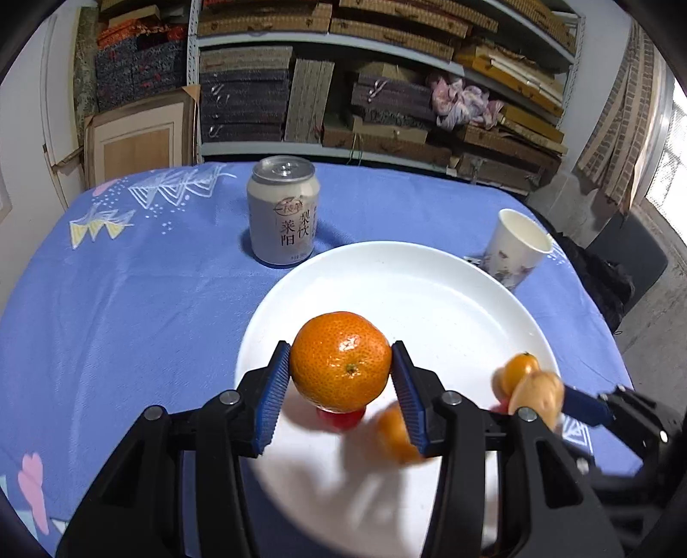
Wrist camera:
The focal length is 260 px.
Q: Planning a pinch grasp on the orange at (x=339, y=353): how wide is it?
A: About 4.2 centimeters.
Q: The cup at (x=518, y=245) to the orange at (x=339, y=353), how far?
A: About 21.3 centimeters.
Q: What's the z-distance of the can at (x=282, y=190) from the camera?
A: About 19.6 centimeters.
